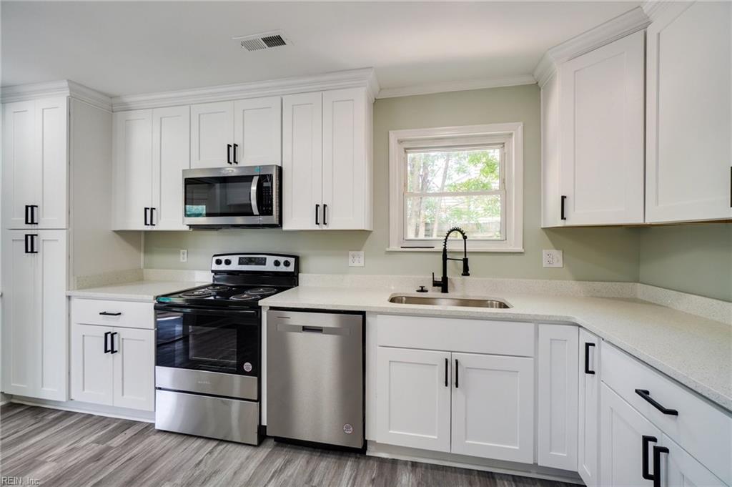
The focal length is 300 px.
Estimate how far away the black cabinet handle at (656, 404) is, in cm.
99.6
